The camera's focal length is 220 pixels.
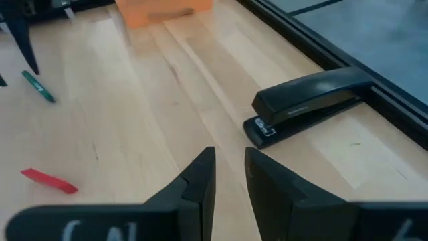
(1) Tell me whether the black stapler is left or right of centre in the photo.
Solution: Right.
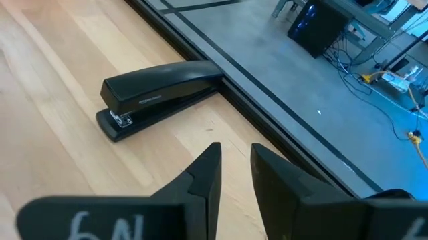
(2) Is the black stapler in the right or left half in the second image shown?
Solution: Left.
